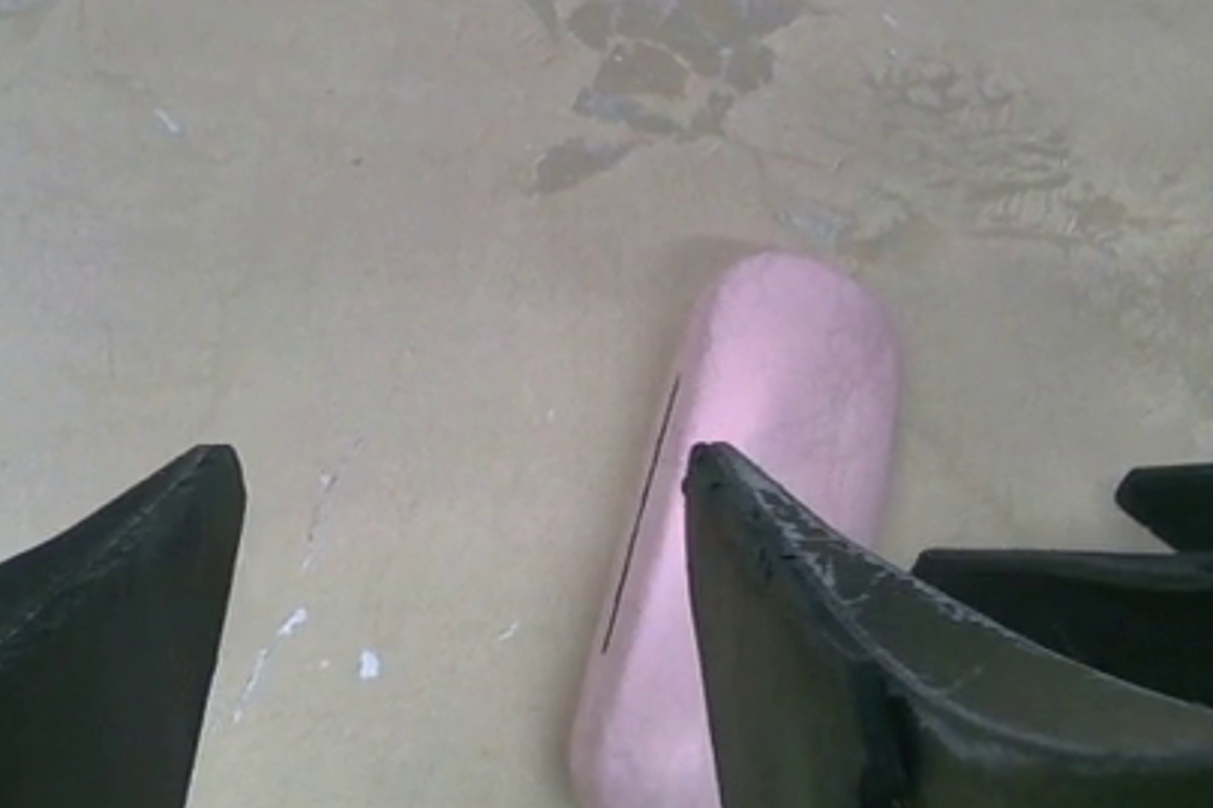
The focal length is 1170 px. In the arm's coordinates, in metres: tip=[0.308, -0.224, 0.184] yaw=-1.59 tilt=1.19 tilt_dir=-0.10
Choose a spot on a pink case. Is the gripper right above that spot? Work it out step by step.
Pink case: at (788, 367)
Spot straight below the gripper: (359, 590)
Offset right in the picture: about 0.106 m
Offset up in the picture: about 0.054 m
Picture right, in the arm's axes = (cos(yaw), sin(yaw)) = (cos(-1.59), sin(-1.59)) = (-0.019, -1.000)
Picture up, in the arm's axes = (-sin(yaw), cos(yaw)) = (1.000, -0.019)
Move = offset right * picture right + offset up * picture up = 0.106 * (-0.019, -1.000) + 0.054 * (1.000, -0.019) = (0.052, -0.107) m
Target = tip + move = (0.308, -0.224) + (0.052, -0.107) = (0.360, -0.331) m
Length of the move = sqrt(0.052^2 + (-0.107)^2) = 0.119 m
Lined up (within 0.02 m)? 0.119 >= 0.02, so no
